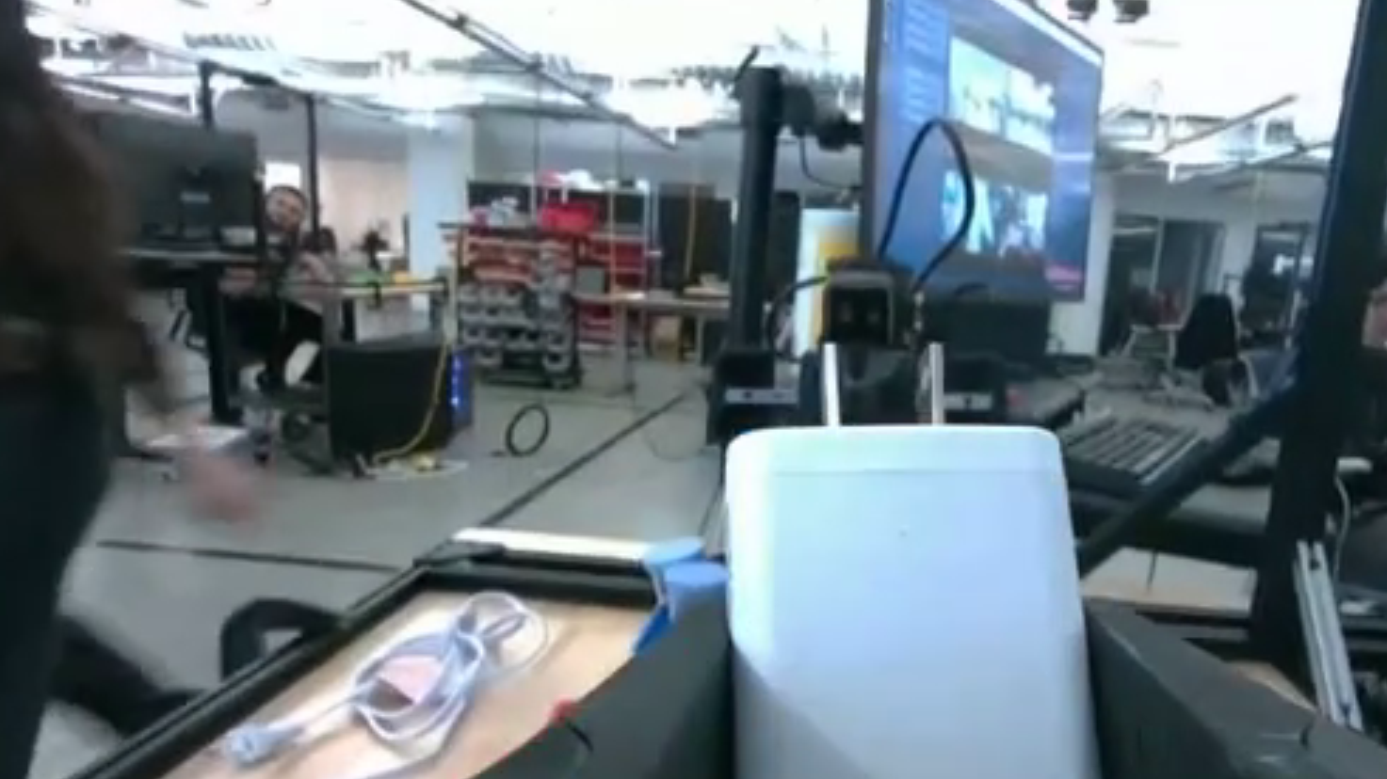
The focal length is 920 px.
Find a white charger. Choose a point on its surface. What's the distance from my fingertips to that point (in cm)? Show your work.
Where the fingertips would meet: pixel (912, 637), depth: about 11.0 cm
White charger: pixel (911, 667), depth: about 9.0 cm
Ahead = object depth - fingertip depth = 9.0 - 11.0 = -2.0 cm
Right of the fingertips: about -0.2 cm
Down from the fingertips: about 0.0 cm
Total distance = sqrt(ahead^2 + right^2 + down^2) = sqrt((-2.0)^2 + (-0.2)^2 + 0.0^2) = 2.0 cm
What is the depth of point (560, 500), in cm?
372.0
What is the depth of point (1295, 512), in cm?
71.8
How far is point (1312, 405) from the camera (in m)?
0.70
